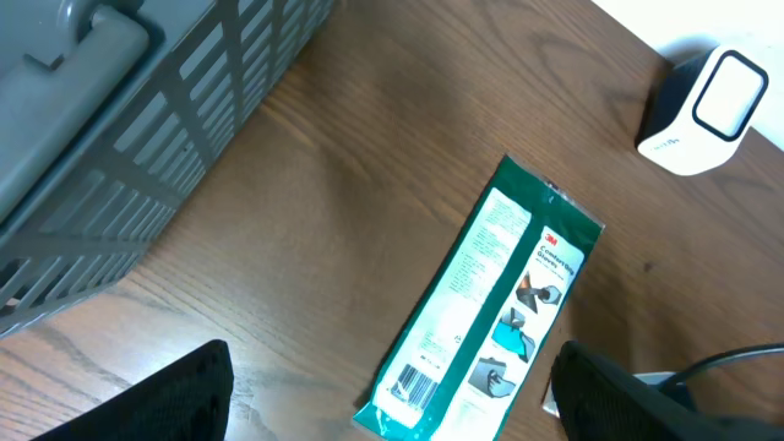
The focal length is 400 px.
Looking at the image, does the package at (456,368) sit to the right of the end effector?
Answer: yes
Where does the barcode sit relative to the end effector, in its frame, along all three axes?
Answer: 1.8 centimetres right / 22.0 centimetres down / 18.7 centimetres forward
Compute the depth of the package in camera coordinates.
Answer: around 37.3 centimetres
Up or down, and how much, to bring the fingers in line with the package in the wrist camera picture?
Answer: 21.5 centimetres down
